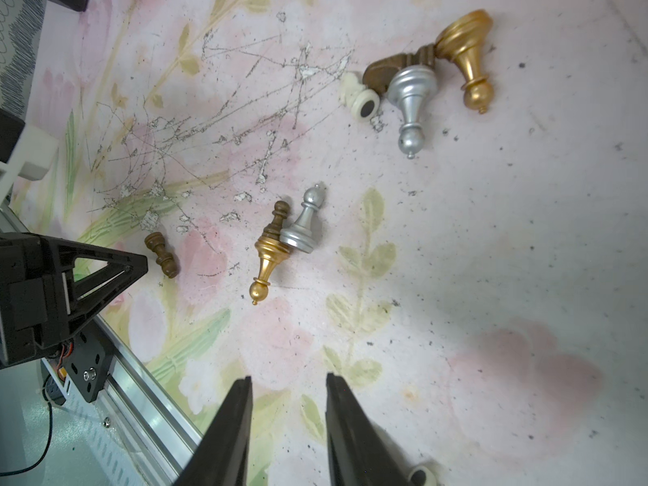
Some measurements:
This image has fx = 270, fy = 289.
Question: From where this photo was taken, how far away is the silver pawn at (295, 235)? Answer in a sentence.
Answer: The picture puts the silver pawn at (295, 235) at a depth of 0.169 metres.

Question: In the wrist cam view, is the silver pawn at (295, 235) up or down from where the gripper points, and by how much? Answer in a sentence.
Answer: Seen from the wrist camera, the silver pawn at (295, 235) sits off the gripper axis vertically, at 0.014 metres up.

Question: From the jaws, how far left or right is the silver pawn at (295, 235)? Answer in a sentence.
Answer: The off-center distance of the silver pawn at (295, 235) from the gripper centerline is 0.005 metres right.

